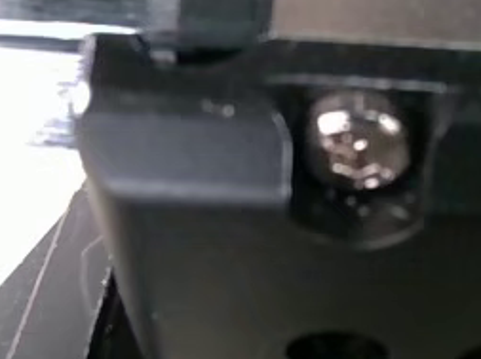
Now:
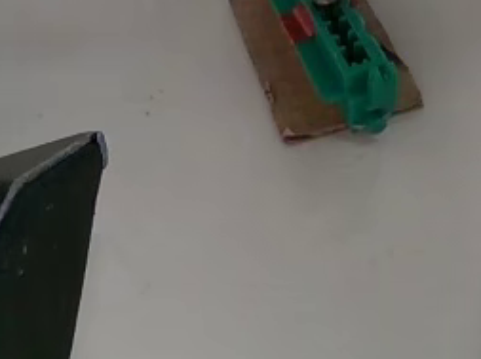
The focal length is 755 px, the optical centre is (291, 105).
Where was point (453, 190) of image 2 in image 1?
out of view
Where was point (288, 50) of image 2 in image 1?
out of view
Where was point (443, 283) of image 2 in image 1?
out of view
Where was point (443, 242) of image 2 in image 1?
out of view
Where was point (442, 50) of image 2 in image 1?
out of view
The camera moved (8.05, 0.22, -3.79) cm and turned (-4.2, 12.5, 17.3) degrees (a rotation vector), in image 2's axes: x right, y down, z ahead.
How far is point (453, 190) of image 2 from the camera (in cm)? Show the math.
In image 1: out of view, so can't triangulate
Estimated depth ≈ 13.0 cm
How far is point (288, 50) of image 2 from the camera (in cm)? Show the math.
In image 1: out of view, so can't triangulate
Estimated depth ≈ 15.0 cm
